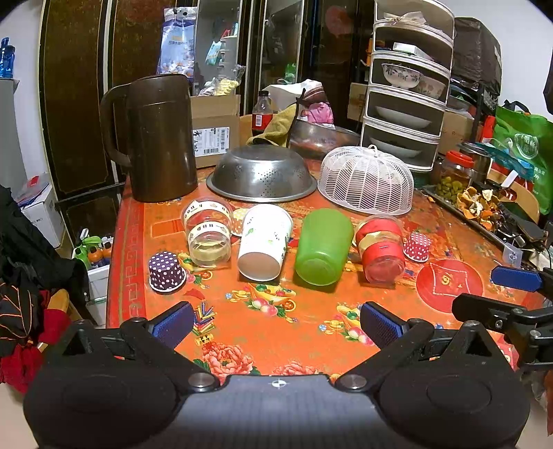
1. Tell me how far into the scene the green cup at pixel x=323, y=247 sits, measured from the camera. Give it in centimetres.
About 29.3 centimetres.
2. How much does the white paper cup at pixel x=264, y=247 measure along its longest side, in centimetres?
About 10.0 centimetres.
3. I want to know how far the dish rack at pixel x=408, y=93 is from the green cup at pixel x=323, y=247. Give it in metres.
About 0.501 metres.
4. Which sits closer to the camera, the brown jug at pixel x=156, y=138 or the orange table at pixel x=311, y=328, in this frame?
The orange table.
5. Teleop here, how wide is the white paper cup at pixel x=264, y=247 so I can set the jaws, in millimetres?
About 56 millimetres.
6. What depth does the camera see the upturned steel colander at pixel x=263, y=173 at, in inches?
About 19.8 inches.
